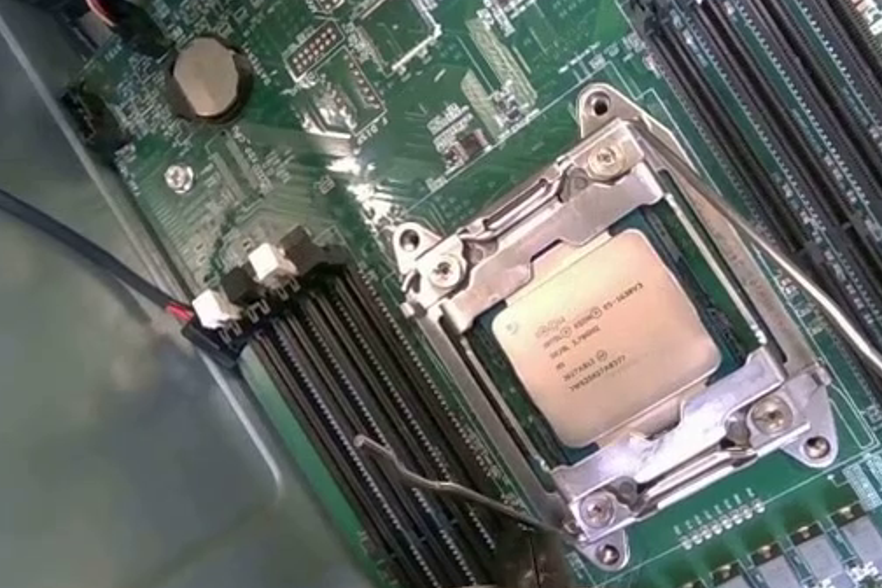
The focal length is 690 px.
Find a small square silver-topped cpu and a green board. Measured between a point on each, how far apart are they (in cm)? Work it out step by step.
Small square silver-topped cpu: pixel (606, 343), depth ≈ 16.2 cm
Green board: pixel (415, 86), depth ≈ 17.3 cm
Gap across the image ≈ 8.0 cm
Depth gap = 17.3 - 16.2 = 1.1 cm
Distance = √(gap across the image² + depth gap²) = √(8.0² + 1.1²) = 8.1 cm
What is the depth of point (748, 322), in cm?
15.5
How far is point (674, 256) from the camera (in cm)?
15.9
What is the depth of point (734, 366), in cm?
15.9
